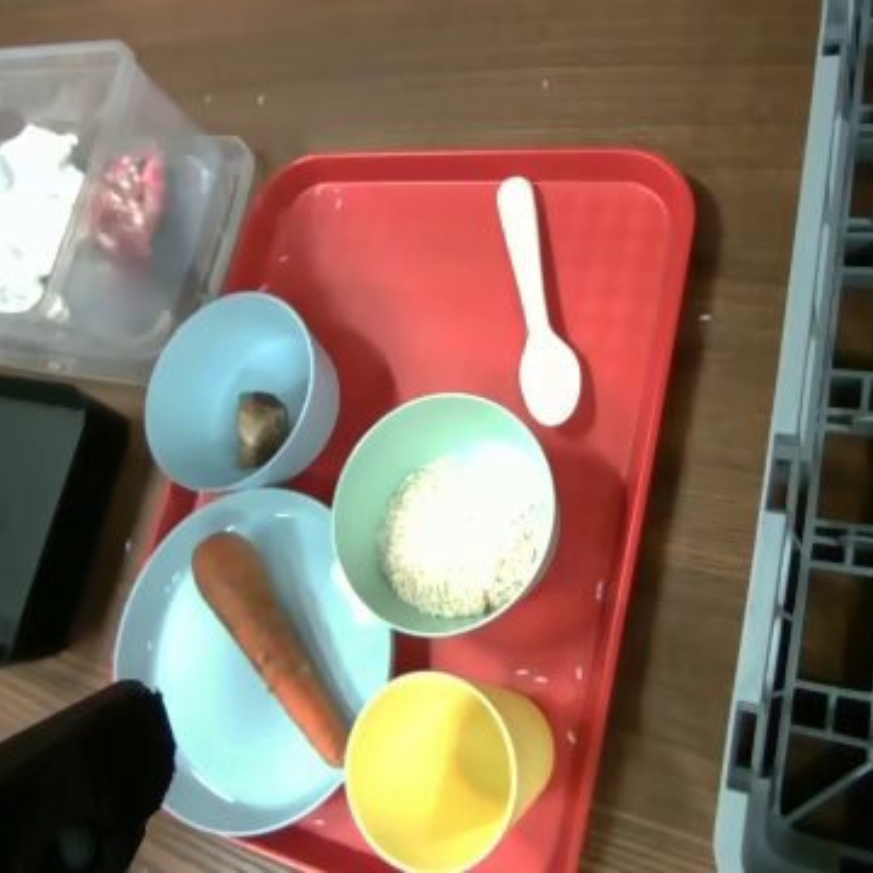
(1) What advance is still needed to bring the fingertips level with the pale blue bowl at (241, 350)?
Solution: The pale blue bowl at (241, 350): 37.8 cm.
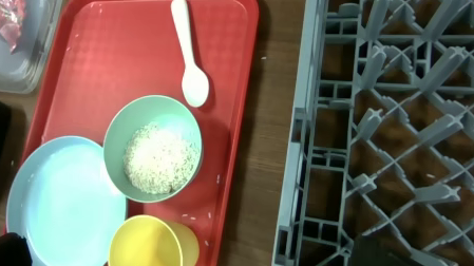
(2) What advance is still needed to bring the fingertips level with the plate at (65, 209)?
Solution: The plate at (65, 209): 28.8 cm.
